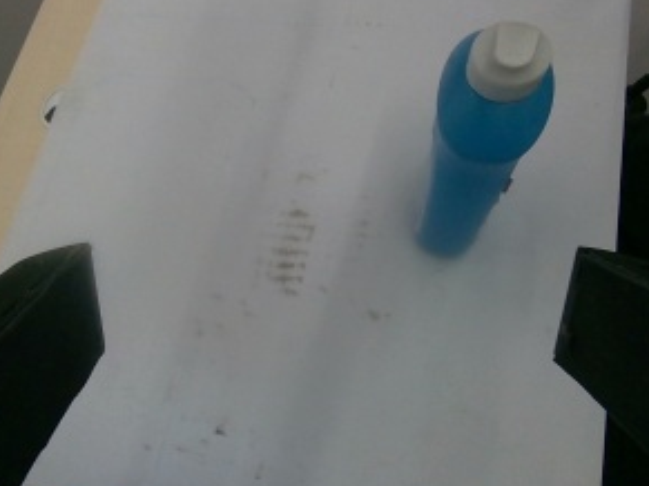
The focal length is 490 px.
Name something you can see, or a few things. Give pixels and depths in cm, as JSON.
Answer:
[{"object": "bottle", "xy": [485, 146], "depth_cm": 23.4}]

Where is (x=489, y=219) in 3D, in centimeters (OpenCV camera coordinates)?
(12.7, -1.8, 39.0)

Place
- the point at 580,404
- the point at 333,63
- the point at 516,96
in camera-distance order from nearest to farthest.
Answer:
the point at 516,96, the point at 580,404, the point at 333,63

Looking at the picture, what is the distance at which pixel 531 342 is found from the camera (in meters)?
0.36

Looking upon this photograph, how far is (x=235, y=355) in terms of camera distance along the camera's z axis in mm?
371

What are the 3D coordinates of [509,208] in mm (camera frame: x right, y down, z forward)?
(143, -27, 391)

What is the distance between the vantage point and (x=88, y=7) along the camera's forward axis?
509mm

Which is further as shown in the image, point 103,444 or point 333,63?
point 333,63

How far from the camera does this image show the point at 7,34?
138.4 cm

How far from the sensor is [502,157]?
0.772ft

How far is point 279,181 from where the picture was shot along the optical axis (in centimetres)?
41.4

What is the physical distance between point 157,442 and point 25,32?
150.6 cm

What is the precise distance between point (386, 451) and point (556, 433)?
114 mm

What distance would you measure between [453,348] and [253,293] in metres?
0.16

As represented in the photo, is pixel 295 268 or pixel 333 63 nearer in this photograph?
pixel 295 268

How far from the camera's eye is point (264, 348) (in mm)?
371

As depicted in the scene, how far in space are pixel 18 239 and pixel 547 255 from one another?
1.470 ft

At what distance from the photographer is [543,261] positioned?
37.7cm
